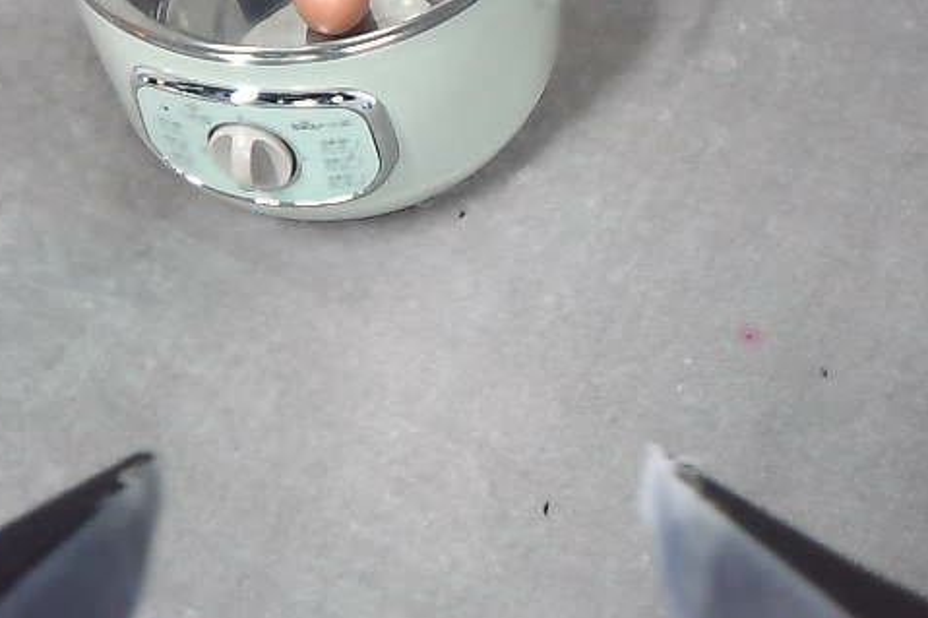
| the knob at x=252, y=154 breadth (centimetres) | 3.7 |
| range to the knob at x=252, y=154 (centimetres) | 38.2 |
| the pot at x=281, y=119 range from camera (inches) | 14.7 |
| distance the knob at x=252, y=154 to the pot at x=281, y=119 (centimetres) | 2.2 |
